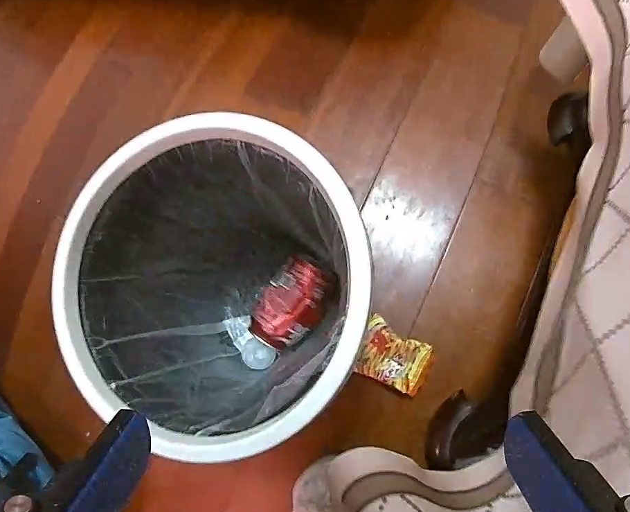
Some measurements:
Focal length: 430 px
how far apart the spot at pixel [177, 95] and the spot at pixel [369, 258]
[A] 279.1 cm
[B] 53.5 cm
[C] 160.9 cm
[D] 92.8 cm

[B] 53.5 cm

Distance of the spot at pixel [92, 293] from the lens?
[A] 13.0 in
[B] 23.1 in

[A] 13.0 in

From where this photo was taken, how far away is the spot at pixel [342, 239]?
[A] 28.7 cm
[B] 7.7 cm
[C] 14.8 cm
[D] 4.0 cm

[A] 28.7 cm

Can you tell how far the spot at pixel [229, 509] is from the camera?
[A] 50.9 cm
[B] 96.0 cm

[A] 50.9 cm

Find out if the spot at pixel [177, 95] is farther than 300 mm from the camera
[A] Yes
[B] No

[A] Yes

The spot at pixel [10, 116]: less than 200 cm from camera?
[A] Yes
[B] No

[A] Yes

